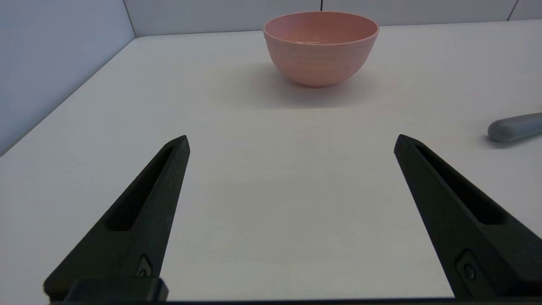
Depth of the surface at x=392, y=148 from the viewer in inches? Tell me briefly.
Answer: The camera is 10.9 inches from the surface at x=392, y=148.
I'd like the distance from the camera to the surface at x=40, y=228. In inches, please. Tell me briefly.
Answer: Somewhere near 8.7 inches.
Camera-to-surface at x=53, y=79 range in inches? Tell me briefly.
Answer: 14.5 inches from the camera.
For the surface at x=496, y=25 and the surface at x=295, y=103, whose distance to the camera is larger? Tell me briefly.
Answer: The surface at x=496, y=25 is more distant.
does the surface at x=188, y=269 exceed 20 inches in distance from the camera
Answer: no
depth from camera for the surface at x=408, y=193
In inches, please. Tell me briefly.
Answer: It's 9.1 inches away.
